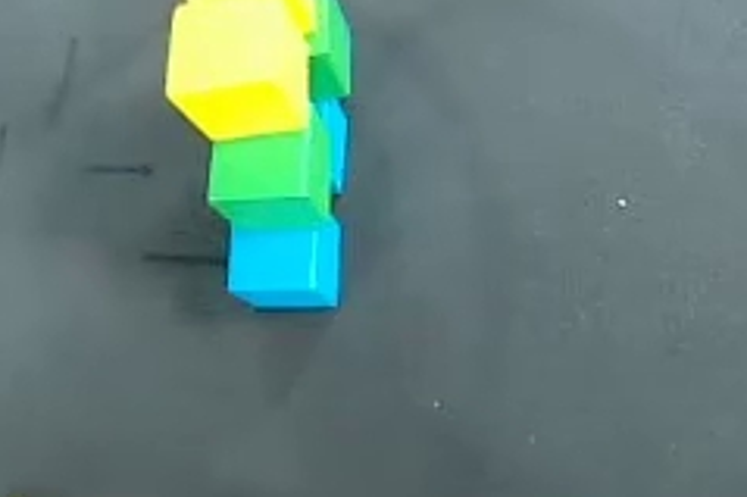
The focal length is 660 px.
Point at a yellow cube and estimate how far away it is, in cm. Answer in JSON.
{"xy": [235, 82], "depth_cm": 15.8}
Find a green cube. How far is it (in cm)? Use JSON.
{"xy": [270, 182], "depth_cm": 18.1}
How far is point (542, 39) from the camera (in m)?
0.224
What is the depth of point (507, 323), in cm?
21.1
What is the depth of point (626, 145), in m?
0.207
